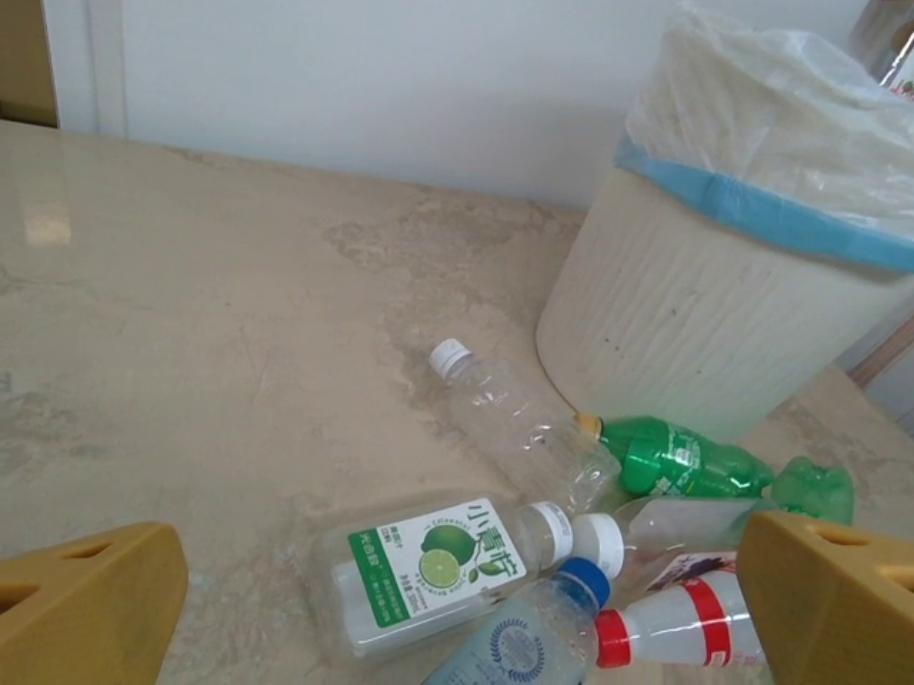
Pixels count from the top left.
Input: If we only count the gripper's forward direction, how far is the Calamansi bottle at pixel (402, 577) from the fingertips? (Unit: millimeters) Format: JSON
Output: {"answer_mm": 138}
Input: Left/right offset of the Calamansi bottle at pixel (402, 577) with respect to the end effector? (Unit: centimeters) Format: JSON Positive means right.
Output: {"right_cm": -2.8}
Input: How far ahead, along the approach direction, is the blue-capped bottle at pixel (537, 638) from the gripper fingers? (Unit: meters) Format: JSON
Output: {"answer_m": 0.114}
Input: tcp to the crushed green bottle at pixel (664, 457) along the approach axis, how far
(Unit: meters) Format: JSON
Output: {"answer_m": 0.262}
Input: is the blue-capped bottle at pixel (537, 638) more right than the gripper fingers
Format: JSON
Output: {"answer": true}
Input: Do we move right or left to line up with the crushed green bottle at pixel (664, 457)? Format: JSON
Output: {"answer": "right"}
